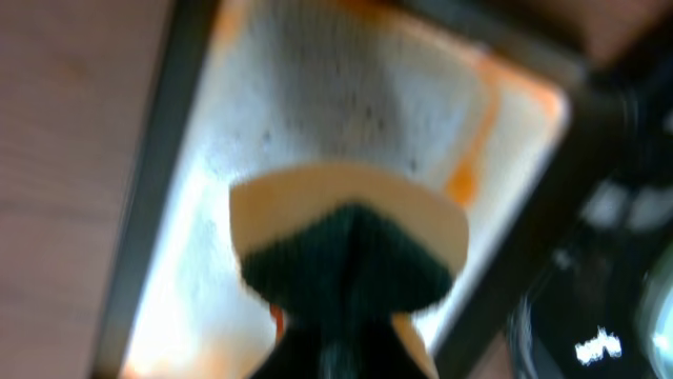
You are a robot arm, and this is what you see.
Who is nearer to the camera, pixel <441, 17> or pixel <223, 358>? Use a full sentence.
Comparing pixel <441, 17> and pixel <223, 358>, the smaller distance from the camera belongs to pixel <441, 17>.

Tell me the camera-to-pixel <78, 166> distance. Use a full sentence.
In camera coordinates, pixel <78, 166> has a depth of 16.6 cm.

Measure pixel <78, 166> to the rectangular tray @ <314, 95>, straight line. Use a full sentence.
The rectangular tray @ <314, 95> lies at a distance from pixel <78, 166> of about 12.1 cm.

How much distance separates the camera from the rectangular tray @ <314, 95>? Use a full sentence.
From where the picture was taken, the rectangular tray @ <314, 95> is about 16.0 cm away.

